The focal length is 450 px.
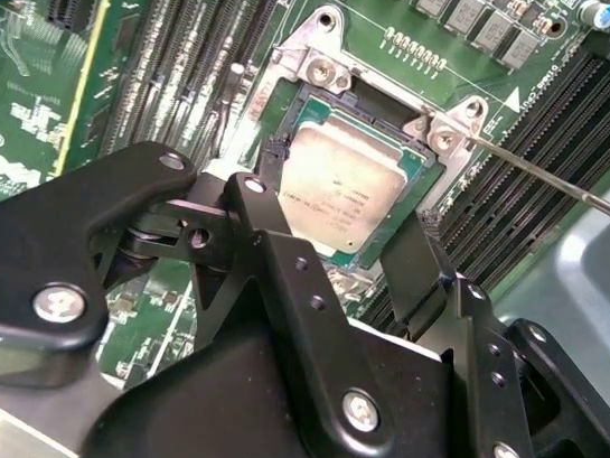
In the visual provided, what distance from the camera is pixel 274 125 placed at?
0.147 metres

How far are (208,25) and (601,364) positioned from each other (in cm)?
16.1

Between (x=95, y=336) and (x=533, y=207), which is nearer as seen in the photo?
(x=95, y=336)

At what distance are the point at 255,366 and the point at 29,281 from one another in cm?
3.5

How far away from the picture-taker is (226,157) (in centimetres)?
15.3

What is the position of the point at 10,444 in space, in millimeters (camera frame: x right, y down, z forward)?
(-38, 27, 57)

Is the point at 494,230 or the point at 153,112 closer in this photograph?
the point at 153,112

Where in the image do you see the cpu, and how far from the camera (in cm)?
(341,186), 15.2 cm

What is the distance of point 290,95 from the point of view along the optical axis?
0.142 meters

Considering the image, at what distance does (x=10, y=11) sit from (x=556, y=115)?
175 mm

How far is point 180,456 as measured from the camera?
2.11 inches

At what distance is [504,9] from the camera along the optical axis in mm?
126

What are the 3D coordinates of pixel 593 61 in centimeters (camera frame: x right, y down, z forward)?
(8.7, -5.1, 13.0)

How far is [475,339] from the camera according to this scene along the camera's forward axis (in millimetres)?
96

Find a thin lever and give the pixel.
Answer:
[571,193]

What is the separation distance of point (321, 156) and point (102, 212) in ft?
0.265

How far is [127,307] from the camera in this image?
0.636 feet

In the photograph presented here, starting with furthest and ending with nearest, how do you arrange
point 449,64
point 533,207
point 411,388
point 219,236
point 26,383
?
point 533,207
point 449,64
point 219,236
point 411,388
point 26,383

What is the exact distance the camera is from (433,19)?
0.423ft
